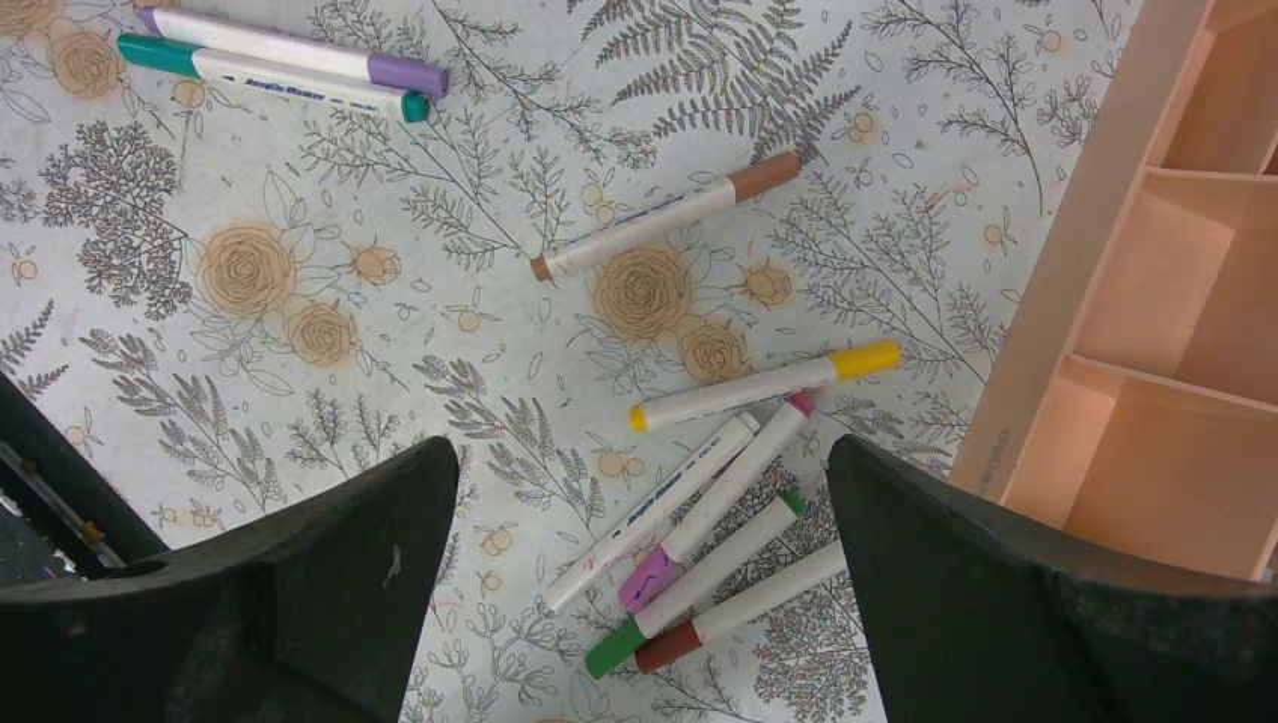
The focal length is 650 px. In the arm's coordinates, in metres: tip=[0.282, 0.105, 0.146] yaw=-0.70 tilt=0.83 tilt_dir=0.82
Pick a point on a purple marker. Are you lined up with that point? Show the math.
Purple marker: pixel (645, 583)
Spot straight below the gripper: (631, 394)
Offset right in the image ≈ 0.005 m
Offset up in the image ≈ -0.083 m
Image right, in the arm's axes = (cos(yaw), sin(yaw)) = (cos(-0.70), sin(-0.70)) = (0.765, -0.644)
Image up, in the arm's axes = (-sin(yaw), cos(yaw)) = (0.644, 0.765)
Move = offset right * image right + offset up * image up = 0.005 * (0.765, -0.644) + (-0.083) * (0.644, 0.765) = (-0.050, -0.067) m
Target = tip + move = (0.282, 0.105) + (-0.050, -0.067) = (0.232, 0.038) m
Distance to move = sqrt((-0.050)^2 + (-0.067)^2) = 0.084 m
Lined up (within 0.02 m)? 0.084 >= 0.02, so no
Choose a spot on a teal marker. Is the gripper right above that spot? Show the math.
Teal marker: pixel (171, 56)
Spot straight below the gripper: (631, 394)
Offset right in the image ≈ -0.187 m
Offset up in the image ≈ 0.142 m
Image right, in the arm's axes = (cos(yaw), sin(yaw)) = (cos(-0.70), sin(-0.70)) = (0.765, -0.644)
Image up, in the arm's axes = (-sin(yaw), cos(yaw)) = (0.644, 0.765)
Move = offset right * image right + offset up * image up = -0.187 * (0.765, -0.644) + 0.142 * (0.644, 0.765) = (-0.052, 0.229) m
Target = tip + move = (0.282, 0.105) + (-0.052, 0.229) = (0.230, 0.334) m
Distance to move = sqrt((-0.052)^2 + 0.229^2) = 0.235 m
Lined up (within 0.02 m)? 0.235 >= 0.02, so no
